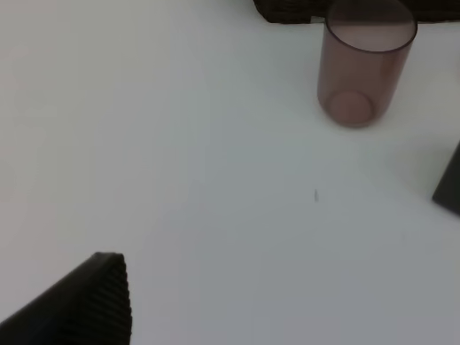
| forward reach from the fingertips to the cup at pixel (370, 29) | 11.9 inches |
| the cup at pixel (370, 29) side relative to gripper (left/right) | right |
